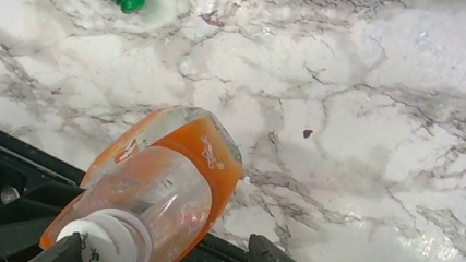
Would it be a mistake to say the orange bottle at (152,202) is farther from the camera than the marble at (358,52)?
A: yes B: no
A
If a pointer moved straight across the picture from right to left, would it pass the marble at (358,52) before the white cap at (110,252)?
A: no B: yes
B
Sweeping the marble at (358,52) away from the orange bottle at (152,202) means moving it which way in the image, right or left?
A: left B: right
B
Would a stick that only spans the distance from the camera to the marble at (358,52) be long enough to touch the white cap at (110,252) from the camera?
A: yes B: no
A
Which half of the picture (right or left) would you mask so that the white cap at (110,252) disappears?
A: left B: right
A
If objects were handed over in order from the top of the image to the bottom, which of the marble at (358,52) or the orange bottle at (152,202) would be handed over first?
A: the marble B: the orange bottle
A
